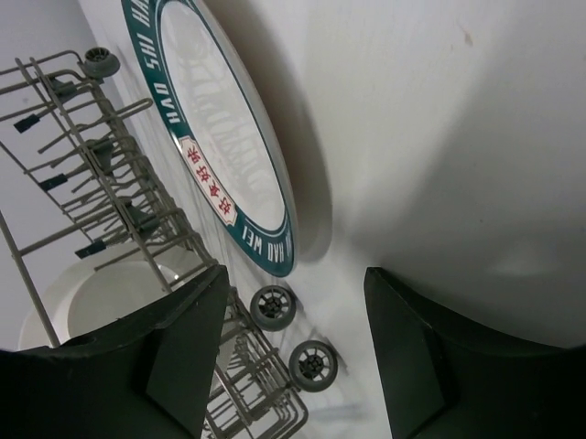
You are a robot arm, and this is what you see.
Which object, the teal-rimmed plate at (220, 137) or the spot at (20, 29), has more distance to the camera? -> The spot at (20, 29).
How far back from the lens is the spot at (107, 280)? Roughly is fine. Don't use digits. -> Thirty-one centimetres.
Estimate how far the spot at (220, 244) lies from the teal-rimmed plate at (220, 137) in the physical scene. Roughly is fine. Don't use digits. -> Twenty-four centimetres.
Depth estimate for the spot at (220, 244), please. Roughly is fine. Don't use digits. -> Forty-four centimetres.
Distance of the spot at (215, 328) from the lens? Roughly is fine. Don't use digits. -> Thirteen centimetres.
